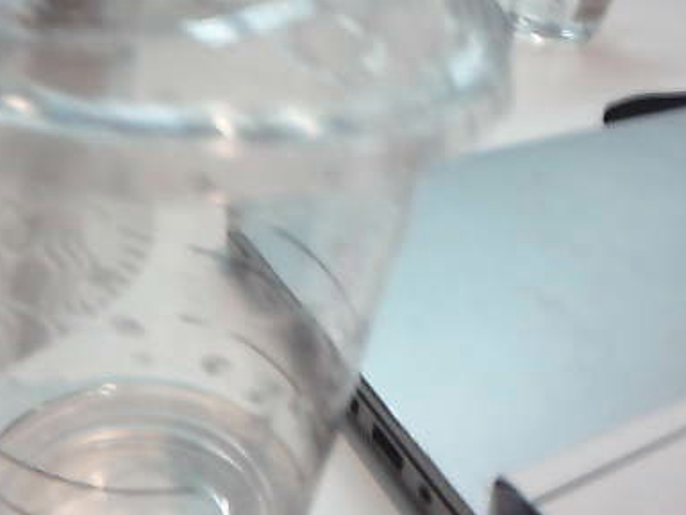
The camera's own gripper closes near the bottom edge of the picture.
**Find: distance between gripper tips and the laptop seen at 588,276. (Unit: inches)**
8.7 in

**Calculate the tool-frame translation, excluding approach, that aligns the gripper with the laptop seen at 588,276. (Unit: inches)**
right by 4.9 in / down by 3.2 in

